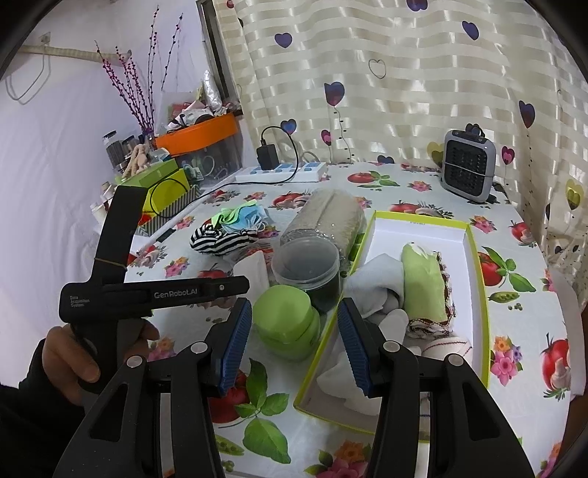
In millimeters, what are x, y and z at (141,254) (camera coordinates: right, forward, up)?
(-345, 434, -18)

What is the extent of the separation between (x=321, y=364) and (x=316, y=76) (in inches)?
23.91

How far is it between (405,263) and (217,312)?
0.232 meters

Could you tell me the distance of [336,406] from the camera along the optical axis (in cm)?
15.5

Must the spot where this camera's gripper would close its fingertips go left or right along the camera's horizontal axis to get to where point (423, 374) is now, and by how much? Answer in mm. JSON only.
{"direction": "right", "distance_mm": 47}

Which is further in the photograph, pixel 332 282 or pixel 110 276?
pixel 332 282

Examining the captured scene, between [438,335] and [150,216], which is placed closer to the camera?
[438,335]

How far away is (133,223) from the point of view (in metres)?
0.139

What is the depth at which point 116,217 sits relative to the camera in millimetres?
130

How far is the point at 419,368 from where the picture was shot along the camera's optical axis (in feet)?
0.217

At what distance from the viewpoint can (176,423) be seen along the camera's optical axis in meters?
0.041

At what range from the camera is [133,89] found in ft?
2.054

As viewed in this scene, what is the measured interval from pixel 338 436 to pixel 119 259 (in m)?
0.218

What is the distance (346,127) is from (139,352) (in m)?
0.612

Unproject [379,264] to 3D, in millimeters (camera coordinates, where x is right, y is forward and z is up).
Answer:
(88, 215, -17)

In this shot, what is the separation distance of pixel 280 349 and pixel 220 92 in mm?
803

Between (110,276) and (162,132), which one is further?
(162,132)

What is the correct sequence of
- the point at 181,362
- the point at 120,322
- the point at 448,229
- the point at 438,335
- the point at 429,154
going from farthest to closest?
the point at 429,154 → the point at 448,229 → the point at 438,335 → the point at 120,322 → the point at 181,362

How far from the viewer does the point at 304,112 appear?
0.547 m

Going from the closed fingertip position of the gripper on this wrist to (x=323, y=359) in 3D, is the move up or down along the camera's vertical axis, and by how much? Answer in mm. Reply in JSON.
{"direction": "down", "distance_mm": 59}

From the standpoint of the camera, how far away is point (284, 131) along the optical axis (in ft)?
1.961

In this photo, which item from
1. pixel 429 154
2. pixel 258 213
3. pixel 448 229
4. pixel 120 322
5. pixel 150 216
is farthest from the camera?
pixel 150 216

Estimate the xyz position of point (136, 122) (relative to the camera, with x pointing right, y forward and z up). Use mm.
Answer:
(-843, 868, 675)

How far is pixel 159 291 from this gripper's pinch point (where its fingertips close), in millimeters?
90

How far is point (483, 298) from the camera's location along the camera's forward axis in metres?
0.166

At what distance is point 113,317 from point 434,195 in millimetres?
520

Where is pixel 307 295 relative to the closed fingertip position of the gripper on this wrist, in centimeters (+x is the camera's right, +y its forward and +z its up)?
(1.1, 5.9, -0.5)
